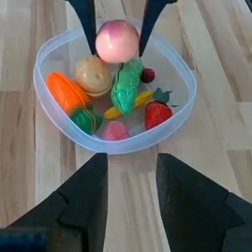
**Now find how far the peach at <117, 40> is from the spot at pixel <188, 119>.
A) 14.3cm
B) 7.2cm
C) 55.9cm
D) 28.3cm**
A

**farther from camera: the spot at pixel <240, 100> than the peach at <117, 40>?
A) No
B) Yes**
B

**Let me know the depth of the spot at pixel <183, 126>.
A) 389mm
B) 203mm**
A

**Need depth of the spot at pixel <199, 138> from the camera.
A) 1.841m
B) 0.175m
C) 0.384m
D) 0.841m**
C

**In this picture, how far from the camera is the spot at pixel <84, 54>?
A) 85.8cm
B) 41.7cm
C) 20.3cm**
B

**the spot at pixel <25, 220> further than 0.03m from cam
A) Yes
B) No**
A

